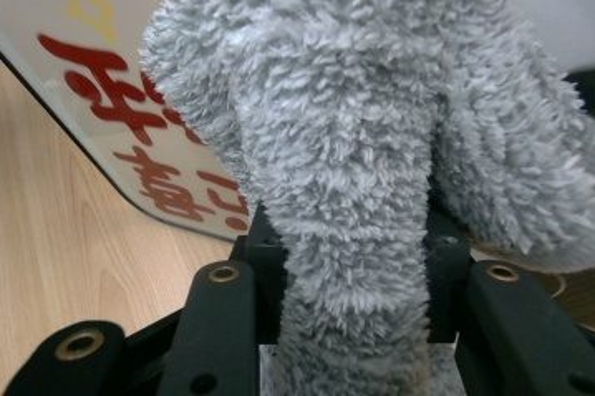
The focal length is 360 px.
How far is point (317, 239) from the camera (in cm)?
7.1
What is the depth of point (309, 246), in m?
0.072
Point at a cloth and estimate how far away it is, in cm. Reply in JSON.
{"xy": [360, 148], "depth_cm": 6.7}
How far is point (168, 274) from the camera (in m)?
0.225
